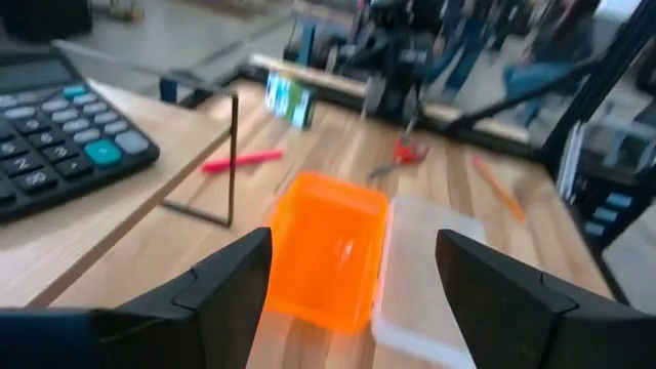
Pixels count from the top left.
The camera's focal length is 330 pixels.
Which would the camera see as farther away: the table at (297, 346) or the spot at (211, 172)? -> The spot at (211, 172).
is the spot at (338, 344) further away than 25 inches from cam
Yes or no? -> No.
Is the spot at (202, 17) farther from the camera than the spot at (409, 41)? Yes or no? -> Yes.
the camera and the spot at (426, 53) less than 28 inches apart? Yes or no? -> Yes.
Please report how much more distance separates the camera from the spot at (101, 76) than from the spot at (153, 170). (Unit: inches) No need to be exact. Don't use digits. -> Seventy-six inches.
dist the table at (297, 346) to the spot at (153, 170) (inches)? No need to be exact. Don't use digits. -> Eight inches.
How far apart, point to point, are the spot at (211, 172) and the spot at (202, 17) (inches)? No need to be exact. Don't use digits. -> One hundred fifty-seven inches.
